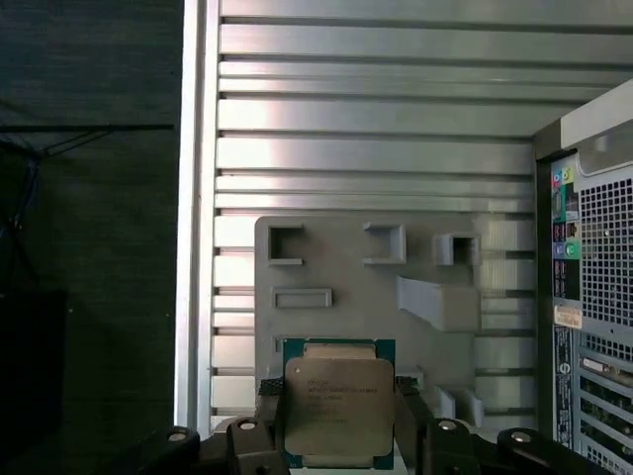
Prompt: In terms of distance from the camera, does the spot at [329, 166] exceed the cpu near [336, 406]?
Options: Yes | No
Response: Yes

